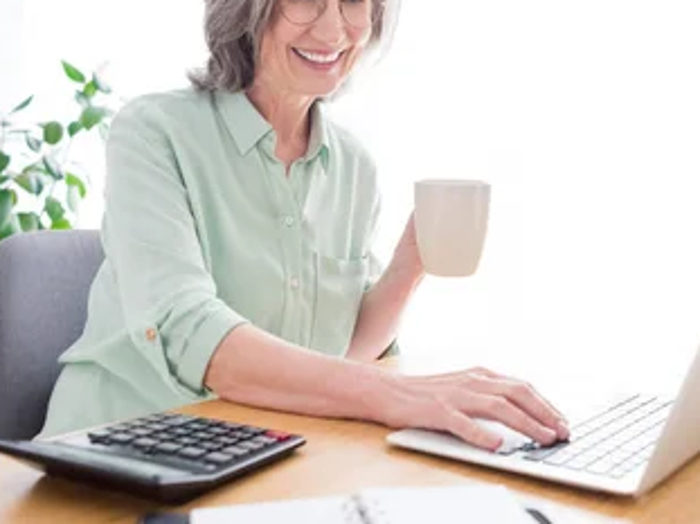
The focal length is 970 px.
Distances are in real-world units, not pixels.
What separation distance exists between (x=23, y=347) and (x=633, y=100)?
1856 millimetres

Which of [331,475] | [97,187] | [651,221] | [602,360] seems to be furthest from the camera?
[97,187]

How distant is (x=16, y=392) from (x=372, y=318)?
1.69ft

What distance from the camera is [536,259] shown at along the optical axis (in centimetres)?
276

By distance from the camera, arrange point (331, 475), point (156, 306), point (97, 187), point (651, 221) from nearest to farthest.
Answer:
point (331, 475), point (156, 306), point (651, 221), point (97, 187)

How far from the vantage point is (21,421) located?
49.7 inches

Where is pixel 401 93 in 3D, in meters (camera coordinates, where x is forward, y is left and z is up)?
(3.04, -0.16, 0.53)

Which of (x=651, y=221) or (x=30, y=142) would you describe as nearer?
(x=651, y=221)

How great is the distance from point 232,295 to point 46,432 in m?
0.30

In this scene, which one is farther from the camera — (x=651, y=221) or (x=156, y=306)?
(x=651, y=221)

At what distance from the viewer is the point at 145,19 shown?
4226 mm

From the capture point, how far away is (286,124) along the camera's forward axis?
1.47 metres

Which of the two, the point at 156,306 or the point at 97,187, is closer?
the point at 156,306

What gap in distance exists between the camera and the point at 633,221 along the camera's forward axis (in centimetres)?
259

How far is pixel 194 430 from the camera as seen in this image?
2.66ft

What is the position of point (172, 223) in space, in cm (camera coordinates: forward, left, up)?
(119, 21, 5)

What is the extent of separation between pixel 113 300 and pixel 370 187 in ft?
1.59

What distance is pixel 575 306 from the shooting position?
2709 mm

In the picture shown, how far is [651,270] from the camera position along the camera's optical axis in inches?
101

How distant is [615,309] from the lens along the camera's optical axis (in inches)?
103

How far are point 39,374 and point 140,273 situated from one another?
0.85 feet

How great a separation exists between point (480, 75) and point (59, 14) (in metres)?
2.47

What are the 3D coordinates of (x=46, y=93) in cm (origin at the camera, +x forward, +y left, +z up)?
(459, 140, 78)
